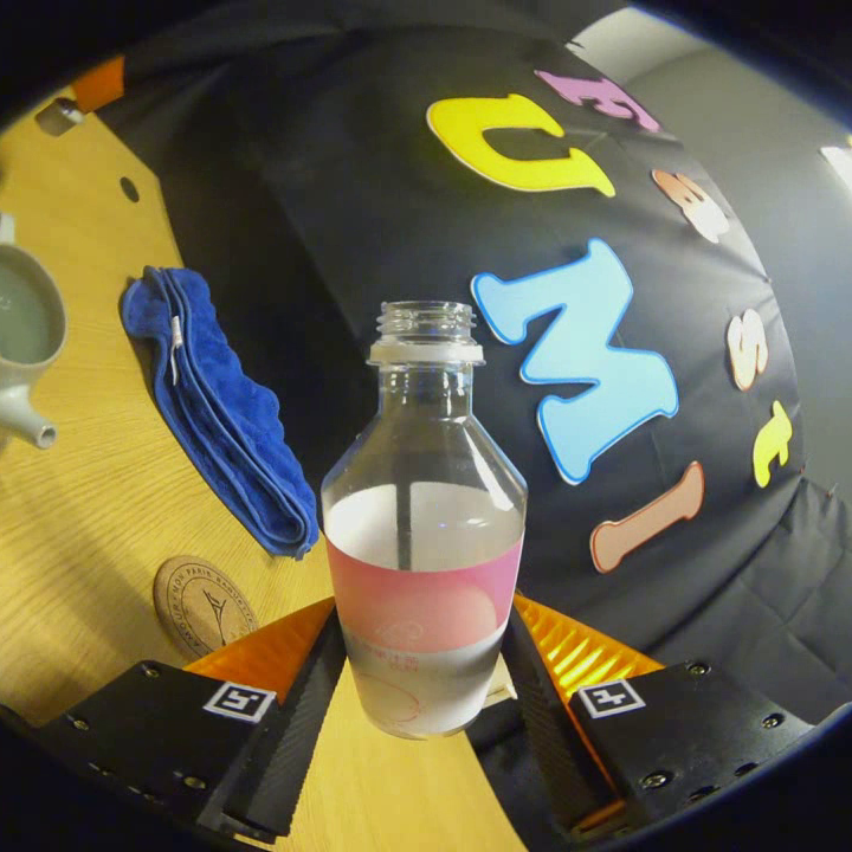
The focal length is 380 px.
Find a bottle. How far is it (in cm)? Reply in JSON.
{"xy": [421, 495], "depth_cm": 9.1}
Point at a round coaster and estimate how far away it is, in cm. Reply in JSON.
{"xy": [206, 617], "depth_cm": 14.7}
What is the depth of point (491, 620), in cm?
10.1
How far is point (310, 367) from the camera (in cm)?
46.7
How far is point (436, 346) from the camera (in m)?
0.094
